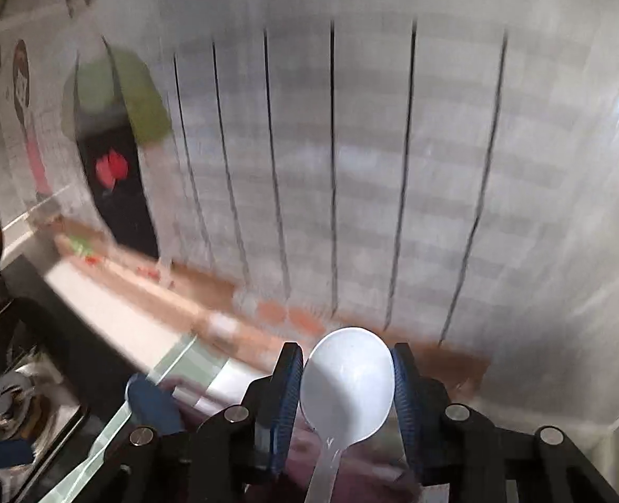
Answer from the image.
Operator: Is the camera more than 0.2 m away from the white plastic spoon at (x=345, y=384)? Answer yes or no.
Robot: no
Operator: Is the camera more than 0.1 m away from the surface at (x=222, y=265)? Answer yes or no.
Robot: yes
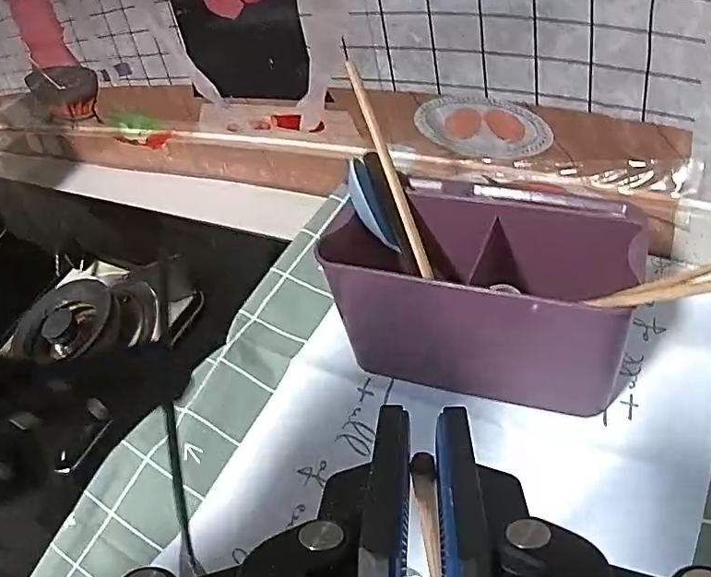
Operator: Is the camera more than 0.3 m away from the surface at (x=393, y=364)? Answer yes or no.
Robot: yes
Operator: Is the camera more than 0.3 m away from the surface at (x=278, y=35)? Answer yes or no.
Robot: yes
